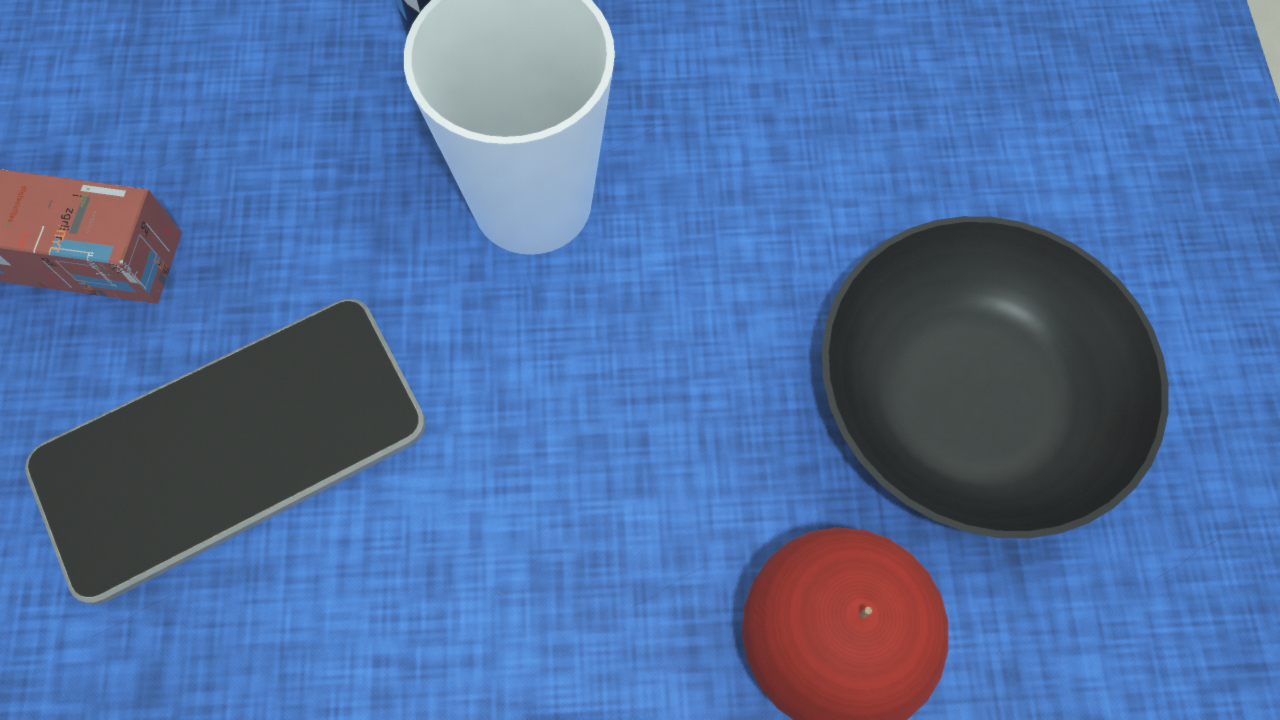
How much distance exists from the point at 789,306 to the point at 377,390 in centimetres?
19.3

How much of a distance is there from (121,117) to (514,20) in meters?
0.225

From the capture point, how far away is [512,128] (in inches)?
20.76

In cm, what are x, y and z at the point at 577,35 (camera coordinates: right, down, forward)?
(-2.6, -13.5, 46.1)

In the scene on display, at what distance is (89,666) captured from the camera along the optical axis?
0.455 meters

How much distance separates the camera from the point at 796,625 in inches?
15.72

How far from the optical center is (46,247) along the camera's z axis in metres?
0.480

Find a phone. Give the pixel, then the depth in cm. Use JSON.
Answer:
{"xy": [221, 450], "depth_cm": 48.2}

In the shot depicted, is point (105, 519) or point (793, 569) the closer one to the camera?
point (793, 569)

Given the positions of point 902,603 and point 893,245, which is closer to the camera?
point 902,603

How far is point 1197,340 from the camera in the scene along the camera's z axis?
0.516 m

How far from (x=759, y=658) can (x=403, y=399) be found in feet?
0.635

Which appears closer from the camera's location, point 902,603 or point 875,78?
point 902,603

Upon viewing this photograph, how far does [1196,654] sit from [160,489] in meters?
0.443

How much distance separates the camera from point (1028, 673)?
0.459m

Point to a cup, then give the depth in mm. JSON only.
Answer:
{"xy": [516, 94], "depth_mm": 508}

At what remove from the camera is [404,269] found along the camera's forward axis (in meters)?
0.524

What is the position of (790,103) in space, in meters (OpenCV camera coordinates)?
(0.076, -0.130, 0.562)

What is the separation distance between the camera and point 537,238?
1.672 ft
